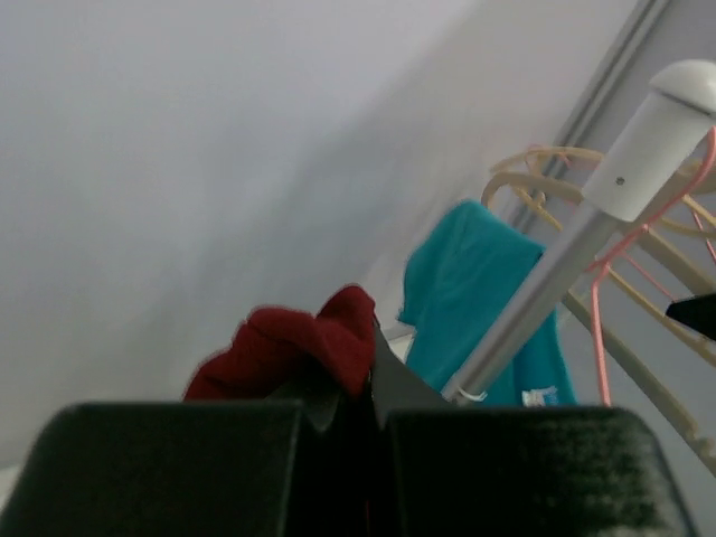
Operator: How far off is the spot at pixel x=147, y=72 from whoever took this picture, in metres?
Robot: ~0.320 m.
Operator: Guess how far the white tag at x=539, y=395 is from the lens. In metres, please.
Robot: ~0.312 m.
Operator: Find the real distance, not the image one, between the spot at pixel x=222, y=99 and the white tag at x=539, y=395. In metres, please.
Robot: ~0.341 m.
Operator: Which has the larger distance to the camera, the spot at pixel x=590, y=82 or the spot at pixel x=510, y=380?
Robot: The spot at pixel x=590, y=82.
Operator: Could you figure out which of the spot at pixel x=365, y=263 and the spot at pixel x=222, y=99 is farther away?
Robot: The spot at pixel x=365, y=263.
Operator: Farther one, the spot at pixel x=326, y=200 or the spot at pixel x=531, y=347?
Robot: The spot at pixel x=326, y=200.
